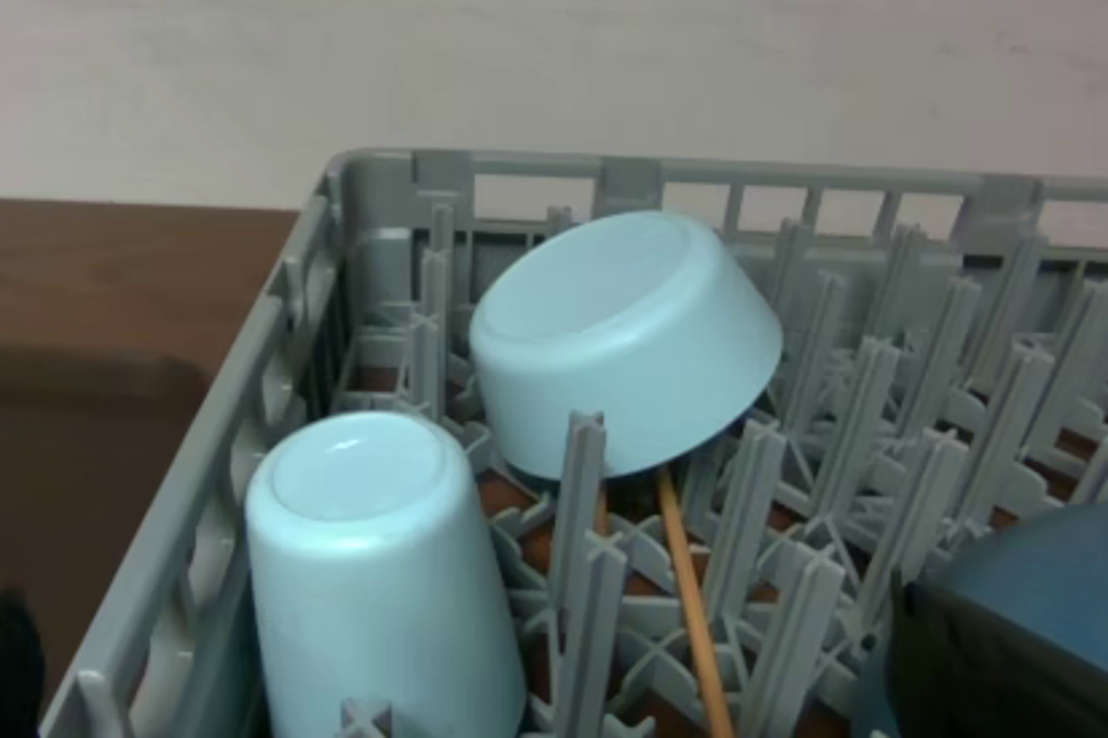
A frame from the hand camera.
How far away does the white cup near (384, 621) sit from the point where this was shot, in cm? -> 20.1
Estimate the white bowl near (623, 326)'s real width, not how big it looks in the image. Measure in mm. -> 102
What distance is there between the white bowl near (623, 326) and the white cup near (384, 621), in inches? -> 5.0
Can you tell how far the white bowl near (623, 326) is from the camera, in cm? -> 28.0
